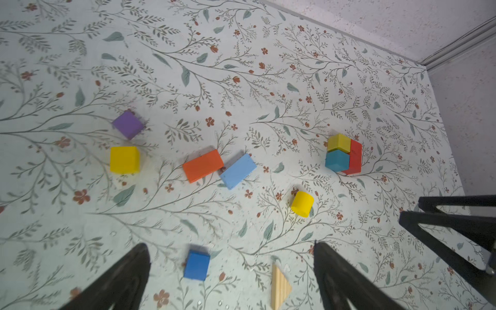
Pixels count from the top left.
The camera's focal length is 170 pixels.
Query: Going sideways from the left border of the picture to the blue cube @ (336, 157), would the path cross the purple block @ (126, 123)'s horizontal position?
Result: yes
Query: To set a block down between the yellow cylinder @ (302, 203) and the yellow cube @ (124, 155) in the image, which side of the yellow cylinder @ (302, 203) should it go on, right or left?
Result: left
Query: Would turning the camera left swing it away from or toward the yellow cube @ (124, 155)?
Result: toward
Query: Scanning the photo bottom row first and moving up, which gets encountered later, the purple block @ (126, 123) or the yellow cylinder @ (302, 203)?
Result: the purple block
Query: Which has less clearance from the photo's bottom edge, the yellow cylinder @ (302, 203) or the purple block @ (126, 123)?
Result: the yellow cylinder
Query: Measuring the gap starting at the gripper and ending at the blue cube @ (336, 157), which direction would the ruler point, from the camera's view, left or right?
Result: right
